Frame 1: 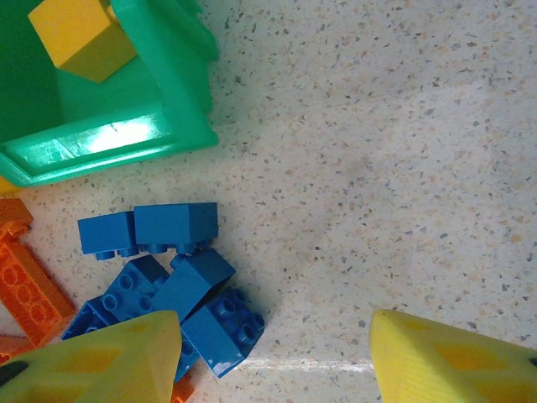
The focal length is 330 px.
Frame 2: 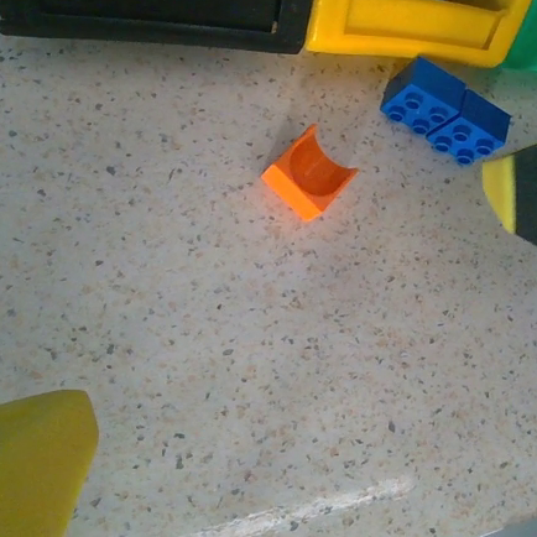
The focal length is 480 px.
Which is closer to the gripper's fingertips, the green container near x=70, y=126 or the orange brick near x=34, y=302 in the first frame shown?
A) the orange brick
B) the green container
B) the green container
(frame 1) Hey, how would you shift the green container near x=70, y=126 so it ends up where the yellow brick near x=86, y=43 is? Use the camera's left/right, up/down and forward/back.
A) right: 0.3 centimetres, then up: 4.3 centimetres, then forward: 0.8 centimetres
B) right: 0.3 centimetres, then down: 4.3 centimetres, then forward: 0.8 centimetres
A) right: 0.3 centimetres, then up: 4.3 centimetres, then forward: 0.8 centimetres
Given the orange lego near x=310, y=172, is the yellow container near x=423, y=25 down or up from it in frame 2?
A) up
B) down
A) up
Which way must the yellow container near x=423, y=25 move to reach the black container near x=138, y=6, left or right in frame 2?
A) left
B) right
A) left
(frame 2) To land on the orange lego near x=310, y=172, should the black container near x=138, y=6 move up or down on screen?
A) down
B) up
A) down
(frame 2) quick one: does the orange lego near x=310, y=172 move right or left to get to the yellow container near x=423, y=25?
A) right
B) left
A) right
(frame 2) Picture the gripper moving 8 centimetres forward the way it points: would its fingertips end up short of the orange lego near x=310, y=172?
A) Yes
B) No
A) Yes
